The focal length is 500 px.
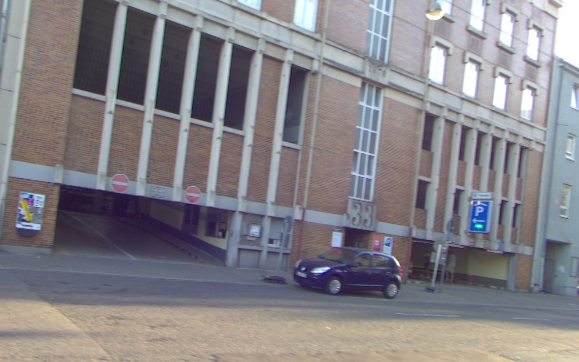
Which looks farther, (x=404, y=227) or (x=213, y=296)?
(x=404, y=227)

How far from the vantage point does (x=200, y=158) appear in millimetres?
17876

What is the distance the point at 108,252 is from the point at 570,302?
78.7 feet

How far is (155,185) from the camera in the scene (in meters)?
16.8

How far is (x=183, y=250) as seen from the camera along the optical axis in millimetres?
20368

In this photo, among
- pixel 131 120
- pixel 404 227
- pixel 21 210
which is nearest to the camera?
pixel 21 210

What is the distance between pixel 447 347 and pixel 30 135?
12.6 metres

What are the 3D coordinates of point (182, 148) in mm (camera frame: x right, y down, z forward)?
(-3714, -1063, 17200)

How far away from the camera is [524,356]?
28.7 feet

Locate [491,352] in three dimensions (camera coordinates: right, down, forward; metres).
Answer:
(3.47, 2.84, 8.68)

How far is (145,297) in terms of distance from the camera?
9.45 metres

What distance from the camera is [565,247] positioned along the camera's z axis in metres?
32.6

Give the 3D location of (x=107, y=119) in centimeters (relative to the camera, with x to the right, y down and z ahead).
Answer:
(-580, -189, 1575)

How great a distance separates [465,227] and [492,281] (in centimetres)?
659

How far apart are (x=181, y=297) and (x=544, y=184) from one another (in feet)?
87.4

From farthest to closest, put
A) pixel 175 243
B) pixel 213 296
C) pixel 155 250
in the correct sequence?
pixel 175 243 → pixel 155 250 → pixel 213 296

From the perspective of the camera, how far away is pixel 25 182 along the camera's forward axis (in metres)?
14.3

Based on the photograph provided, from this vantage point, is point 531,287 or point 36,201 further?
point 531,287

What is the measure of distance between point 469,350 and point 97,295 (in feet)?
21.6

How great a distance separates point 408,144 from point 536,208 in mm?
11356

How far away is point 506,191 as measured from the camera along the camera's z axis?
2885 cm

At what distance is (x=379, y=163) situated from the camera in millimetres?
22879

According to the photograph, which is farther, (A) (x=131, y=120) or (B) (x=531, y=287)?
(B) (x=531, y=287)
